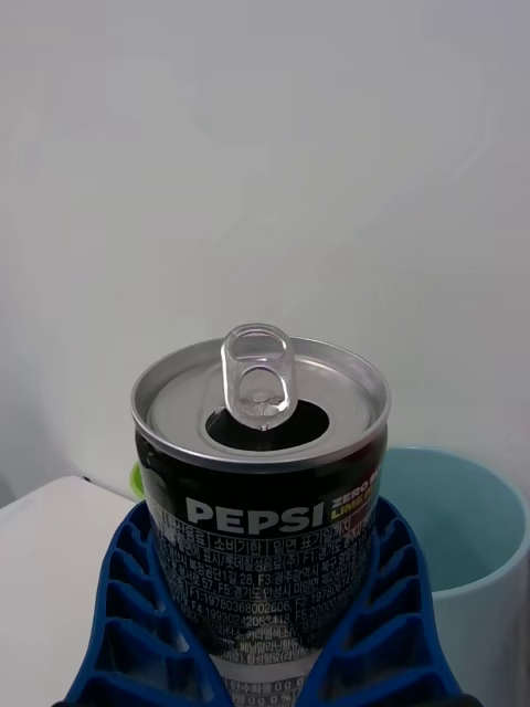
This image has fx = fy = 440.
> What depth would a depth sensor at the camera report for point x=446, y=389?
35.5 centimeters
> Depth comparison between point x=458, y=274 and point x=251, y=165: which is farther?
point x=251, y=165
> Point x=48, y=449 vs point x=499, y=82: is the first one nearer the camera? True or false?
false
